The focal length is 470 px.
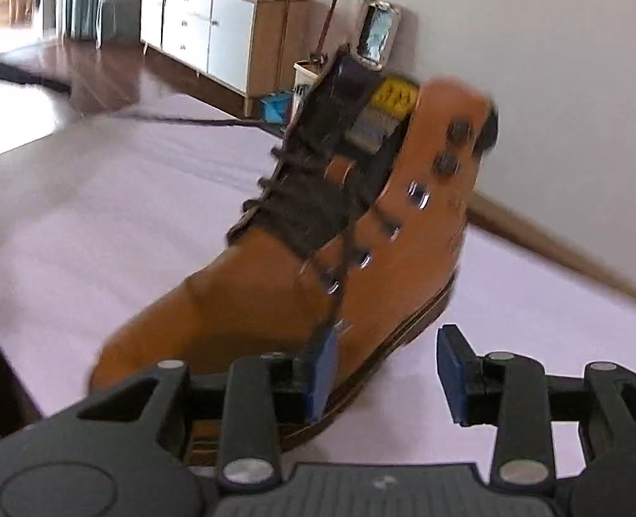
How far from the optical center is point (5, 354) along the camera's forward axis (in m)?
0.242

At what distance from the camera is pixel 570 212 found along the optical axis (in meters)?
1.432

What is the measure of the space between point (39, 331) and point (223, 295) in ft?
0.471

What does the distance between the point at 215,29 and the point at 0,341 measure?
2.184m

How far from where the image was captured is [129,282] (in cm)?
30.8

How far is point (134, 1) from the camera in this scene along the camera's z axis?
278.1cm

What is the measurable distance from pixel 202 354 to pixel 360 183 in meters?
0.110

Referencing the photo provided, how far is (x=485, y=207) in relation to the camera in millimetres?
1688

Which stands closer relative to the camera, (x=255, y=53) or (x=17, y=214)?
(x=17, y=214)

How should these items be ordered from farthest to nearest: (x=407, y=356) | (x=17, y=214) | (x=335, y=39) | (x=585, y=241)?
(x=335, y=39)
(x=585, y=241)
(x=17, y=214)
(x=407, y=356)

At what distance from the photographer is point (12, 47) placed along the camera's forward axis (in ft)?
9.265

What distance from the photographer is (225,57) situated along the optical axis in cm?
208.8

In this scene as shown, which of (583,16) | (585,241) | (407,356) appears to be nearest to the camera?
(407,356)

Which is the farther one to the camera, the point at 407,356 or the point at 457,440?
the point at 407,356

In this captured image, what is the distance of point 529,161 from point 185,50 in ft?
6.176

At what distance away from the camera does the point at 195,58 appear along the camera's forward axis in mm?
2284

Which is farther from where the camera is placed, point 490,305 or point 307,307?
point 490,305

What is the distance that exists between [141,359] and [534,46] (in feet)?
5.043

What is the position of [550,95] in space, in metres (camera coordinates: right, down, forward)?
(0.751, -0.533, 1.329)

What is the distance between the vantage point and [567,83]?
4.166ft

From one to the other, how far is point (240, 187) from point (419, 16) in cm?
149.8

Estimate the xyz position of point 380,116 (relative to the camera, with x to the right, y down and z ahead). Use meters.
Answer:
(0.031, -0.071, 0.226)

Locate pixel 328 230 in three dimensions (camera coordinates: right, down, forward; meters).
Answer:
(0.005, -0.013, 0.223)
